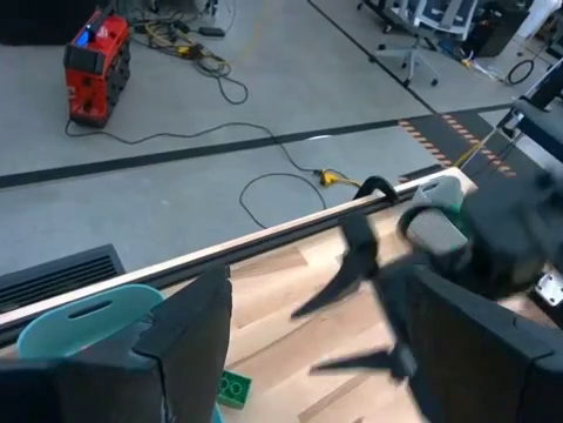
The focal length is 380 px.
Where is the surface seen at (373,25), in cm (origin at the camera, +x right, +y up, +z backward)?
(101.7, 205.2, -418.2)

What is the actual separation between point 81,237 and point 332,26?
329.7 cm

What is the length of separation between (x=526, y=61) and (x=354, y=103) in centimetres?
325.0

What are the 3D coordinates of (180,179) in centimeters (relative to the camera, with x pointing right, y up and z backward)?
(-48.8, 15.5, -183.7)

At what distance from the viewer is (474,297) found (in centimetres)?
8.3

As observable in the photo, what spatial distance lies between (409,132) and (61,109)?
225.9 cm

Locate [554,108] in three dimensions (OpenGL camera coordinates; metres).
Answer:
(0.790, 0.297, -1.084)

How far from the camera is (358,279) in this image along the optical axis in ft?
1.093

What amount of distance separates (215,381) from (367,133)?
2.680m

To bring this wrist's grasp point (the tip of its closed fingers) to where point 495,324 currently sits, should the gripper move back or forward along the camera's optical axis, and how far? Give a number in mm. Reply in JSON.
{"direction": "back", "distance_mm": 40}

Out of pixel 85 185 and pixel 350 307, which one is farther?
pixel 85 185

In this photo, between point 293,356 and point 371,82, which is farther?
point 371,82

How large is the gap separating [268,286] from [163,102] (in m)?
1.892

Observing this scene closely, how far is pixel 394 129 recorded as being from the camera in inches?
109.50

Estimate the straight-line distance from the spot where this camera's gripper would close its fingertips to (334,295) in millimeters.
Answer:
245

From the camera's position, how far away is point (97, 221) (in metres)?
1.548

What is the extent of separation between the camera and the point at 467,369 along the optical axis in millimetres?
73

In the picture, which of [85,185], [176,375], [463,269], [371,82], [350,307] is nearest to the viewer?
[176,375]

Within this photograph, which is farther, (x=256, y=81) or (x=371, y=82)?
(x=371, y=82)

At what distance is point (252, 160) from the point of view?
6.857 feet

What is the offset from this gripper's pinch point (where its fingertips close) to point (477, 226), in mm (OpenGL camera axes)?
(123, 10, -147)

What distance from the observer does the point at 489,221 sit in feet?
0.821

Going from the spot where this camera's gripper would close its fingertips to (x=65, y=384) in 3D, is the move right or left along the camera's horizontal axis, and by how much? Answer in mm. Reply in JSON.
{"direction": "left", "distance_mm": 32}

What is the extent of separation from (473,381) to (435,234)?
2.270ft

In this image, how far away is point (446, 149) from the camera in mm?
2816

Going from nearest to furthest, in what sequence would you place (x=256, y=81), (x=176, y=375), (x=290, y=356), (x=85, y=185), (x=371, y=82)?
(x=176, y=375) → (x=290, y=356) → (x=85, y=185) → (x=256, y=81) → (x=371, y=82)

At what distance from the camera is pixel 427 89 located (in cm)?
345.9
